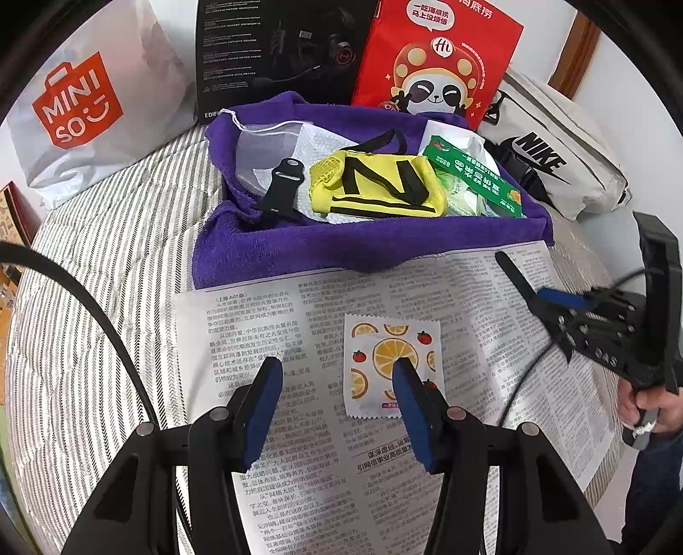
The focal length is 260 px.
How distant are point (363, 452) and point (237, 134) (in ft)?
0.908

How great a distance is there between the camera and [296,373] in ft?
0.449

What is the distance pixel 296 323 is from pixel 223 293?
4.9 cm

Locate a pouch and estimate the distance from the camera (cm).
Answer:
(376, 184), 18.6 cm

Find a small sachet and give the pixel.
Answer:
(387,367)

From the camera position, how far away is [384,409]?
13.5cm

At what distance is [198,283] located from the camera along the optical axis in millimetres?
145

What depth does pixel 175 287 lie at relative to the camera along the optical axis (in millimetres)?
152

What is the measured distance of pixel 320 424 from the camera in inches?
4.96

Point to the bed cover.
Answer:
(107,256)

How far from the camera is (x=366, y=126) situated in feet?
0.901

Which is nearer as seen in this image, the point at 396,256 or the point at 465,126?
the point at 396,256

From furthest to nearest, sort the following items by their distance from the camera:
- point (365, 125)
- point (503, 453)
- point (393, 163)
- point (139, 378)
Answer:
point (365, 125), point (393, 163), point (139, 378), point (503, 453)

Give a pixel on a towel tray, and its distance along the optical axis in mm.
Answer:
[342,252], 160 mm

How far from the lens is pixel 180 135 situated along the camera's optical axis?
24.5 centimetres

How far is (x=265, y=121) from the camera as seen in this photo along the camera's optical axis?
222mm

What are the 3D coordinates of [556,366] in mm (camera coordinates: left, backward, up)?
(-198, -169, -63)

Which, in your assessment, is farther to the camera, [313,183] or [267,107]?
[267,107]

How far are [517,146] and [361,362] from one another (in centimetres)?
44.8

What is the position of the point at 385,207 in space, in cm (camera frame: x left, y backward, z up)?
(-3.3, -17.2, 6.1)

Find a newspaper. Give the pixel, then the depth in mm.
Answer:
[384, 487], 112 mm

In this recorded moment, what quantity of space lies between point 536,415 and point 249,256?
0.763ft

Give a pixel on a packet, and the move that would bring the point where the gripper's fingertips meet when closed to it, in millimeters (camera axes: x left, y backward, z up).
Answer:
[474,182], offset (-140, -93, 152)
